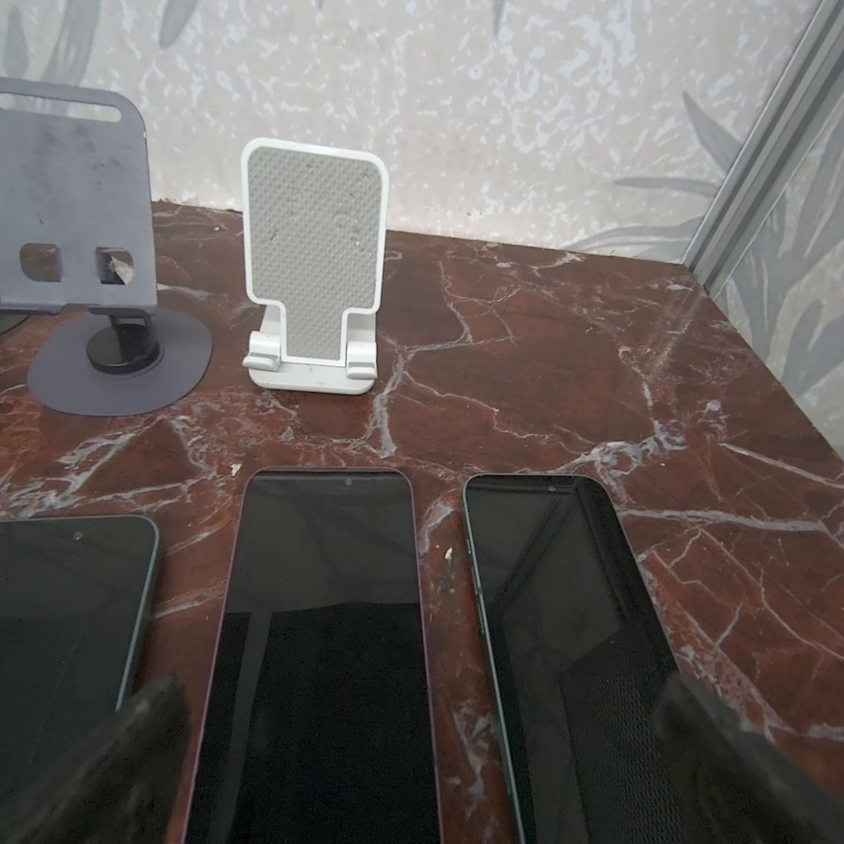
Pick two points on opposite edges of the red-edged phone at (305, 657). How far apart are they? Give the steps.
Real size ~ 6.9 cm
Opposite edges: (215, 657), (425, 657)
Size in pixels = 425 - 215 = 210 px
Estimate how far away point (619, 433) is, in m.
0.270
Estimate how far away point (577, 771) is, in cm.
15.0
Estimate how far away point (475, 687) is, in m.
0.169
